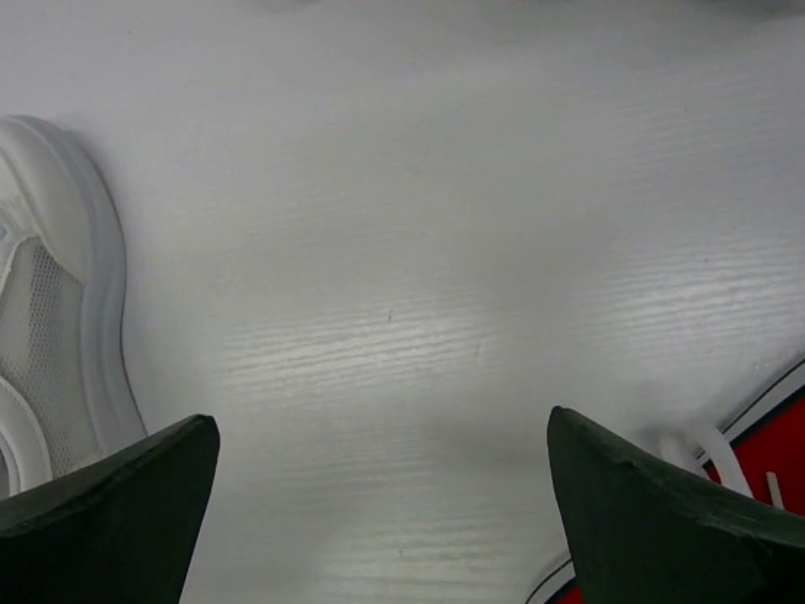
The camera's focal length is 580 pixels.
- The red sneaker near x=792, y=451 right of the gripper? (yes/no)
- Yes.
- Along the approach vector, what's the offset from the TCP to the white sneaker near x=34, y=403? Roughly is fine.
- 6 centimeters.
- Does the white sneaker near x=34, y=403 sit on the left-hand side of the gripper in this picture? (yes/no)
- Yes.
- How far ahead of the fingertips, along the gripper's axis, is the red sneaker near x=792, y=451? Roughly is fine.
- 1 centimeter.
